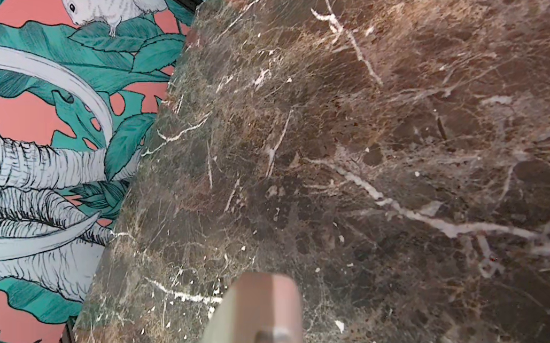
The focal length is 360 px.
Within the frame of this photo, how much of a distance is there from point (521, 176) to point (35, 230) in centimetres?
79.4

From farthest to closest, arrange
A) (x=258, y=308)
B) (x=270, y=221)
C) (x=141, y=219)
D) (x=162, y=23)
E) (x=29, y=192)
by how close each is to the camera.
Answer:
(x=162, y=23), (x=29, y=192), (x=141, y=219), (x=270, y=221), (x=258, y=308)

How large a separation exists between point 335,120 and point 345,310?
5.74 inches

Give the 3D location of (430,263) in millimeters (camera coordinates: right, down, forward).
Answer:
(86, 48, 215)

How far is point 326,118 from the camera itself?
0.327 metres

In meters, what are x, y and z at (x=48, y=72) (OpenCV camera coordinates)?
(-0.465, -0.190, 0.684)

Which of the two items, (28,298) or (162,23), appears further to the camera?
(162,23)

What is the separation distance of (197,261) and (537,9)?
1.172ft

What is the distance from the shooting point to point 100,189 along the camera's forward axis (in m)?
0.761

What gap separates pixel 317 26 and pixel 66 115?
58.1cm

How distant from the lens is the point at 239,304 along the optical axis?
0.236ft

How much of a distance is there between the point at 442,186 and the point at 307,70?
197mm

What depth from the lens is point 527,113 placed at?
0.205 meters

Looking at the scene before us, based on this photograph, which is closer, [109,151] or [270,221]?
[270,221]

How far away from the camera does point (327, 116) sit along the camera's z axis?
0.326 m

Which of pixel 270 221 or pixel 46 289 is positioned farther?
pixel 46 289

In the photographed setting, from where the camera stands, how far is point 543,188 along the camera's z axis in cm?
18.8

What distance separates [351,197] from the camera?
274 millimetres

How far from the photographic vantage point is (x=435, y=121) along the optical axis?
24.4cm

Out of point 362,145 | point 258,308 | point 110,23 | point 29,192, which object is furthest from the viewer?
point 110,23

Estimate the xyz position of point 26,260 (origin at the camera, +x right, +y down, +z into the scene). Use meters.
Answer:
(-0.503, 0.169, 0.682)

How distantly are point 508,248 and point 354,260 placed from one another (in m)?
0.091

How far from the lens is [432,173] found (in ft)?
0.763
